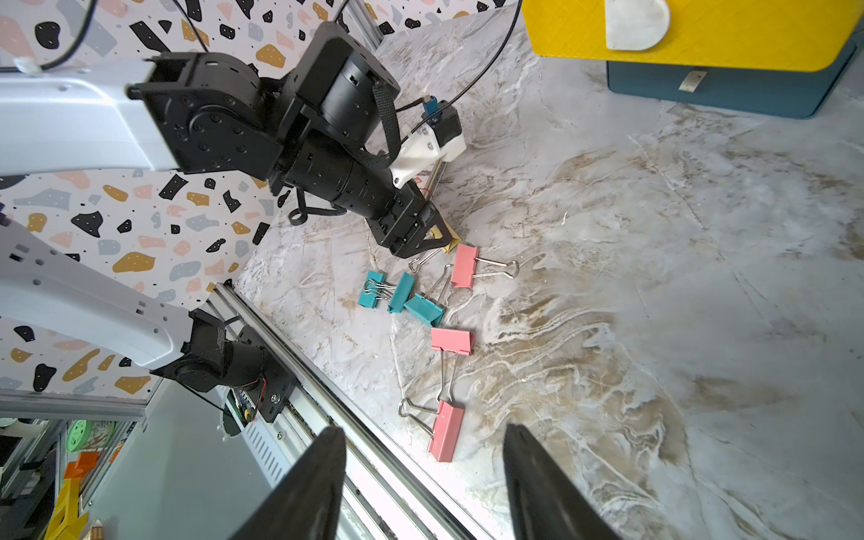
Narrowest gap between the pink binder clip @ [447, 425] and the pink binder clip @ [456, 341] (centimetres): 4.9 cm
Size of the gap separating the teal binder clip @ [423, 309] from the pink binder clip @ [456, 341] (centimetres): 0.9 cm
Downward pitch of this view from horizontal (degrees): 52°
